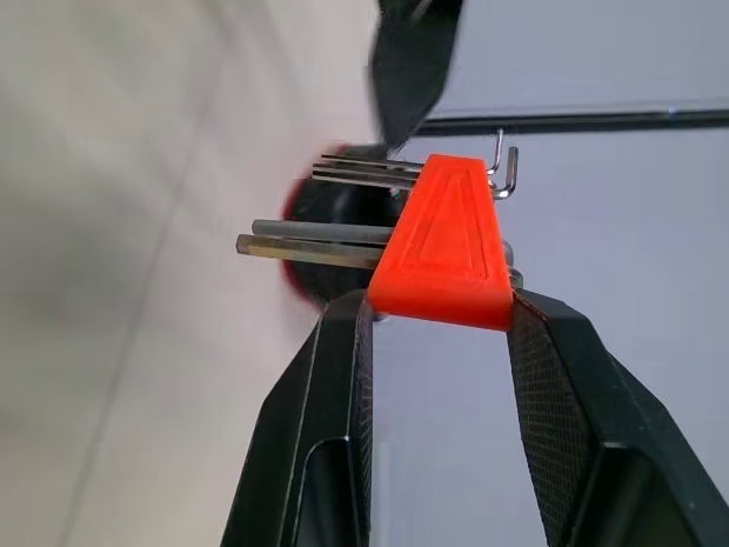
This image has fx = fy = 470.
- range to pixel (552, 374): 70 mm
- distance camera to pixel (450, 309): 92 mm
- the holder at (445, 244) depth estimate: 100 mm
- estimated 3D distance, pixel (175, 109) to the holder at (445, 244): 202 mm
